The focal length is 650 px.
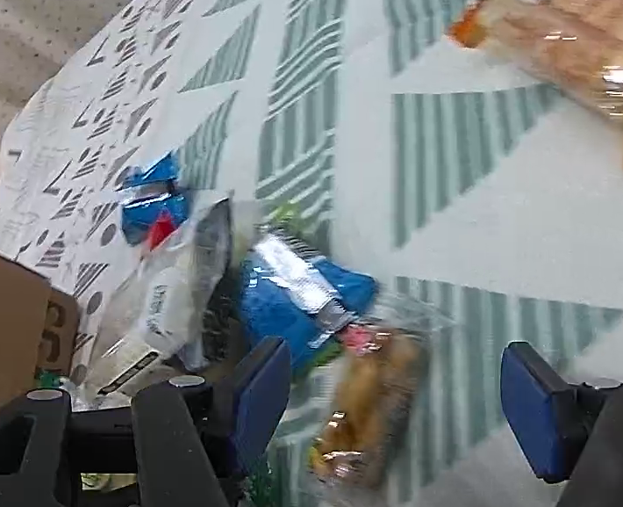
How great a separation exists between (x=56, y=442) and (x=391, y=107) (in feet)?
0.637

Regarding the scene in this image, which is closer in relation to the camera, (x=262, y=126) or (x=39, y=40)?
(x=262, y=126)

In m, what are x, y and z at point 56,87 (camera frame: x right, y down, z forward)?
(-0.298, -0.183, 0.698)

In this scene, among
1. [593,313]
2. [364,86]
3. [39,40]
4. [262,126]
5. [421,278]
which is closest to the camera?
[593,313]

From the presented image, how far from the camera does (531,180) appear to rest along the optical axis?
0.597 feet

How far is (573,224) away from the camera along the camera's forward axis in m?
0.165

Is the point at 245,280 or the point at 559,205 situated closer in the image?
the point at 559,205

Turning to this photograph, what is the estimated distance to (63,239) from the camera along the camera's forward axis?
1.470 ft

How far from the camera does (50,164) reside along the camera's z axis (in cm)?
59.3

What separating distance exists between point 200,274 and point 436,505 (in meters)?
0.103

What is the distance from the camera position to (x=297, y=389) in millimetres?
210

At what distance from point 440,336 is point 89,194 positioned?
341mm

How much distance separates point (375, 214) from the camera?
22.3 centimetres

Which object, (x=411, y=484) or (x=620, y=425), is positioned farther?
(x=411, y=484)

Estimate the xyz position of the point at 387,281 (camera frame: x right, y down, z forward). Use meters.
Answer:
(0.024, 0.009, 0.205)

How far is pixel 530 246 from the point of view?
172 mm

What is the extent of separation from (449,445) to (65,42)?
3.002 feet

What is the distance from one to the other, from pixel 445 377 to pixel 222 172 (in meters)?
0.183

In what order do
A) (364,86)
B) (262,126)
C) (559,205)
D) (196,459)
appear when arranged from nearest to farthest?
1. (196,459)
2. (559,205)
3. (364,86)
4. (262,126)

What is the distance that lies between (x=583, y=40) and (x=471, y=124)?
5.5cm

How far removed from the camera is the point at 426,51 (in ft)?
0.801

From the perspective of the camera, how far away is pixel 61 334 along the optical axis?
34.9cm

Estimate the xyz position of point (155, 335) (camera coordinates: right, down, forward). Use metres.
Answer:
(-0.048, 0.025, 0.195)
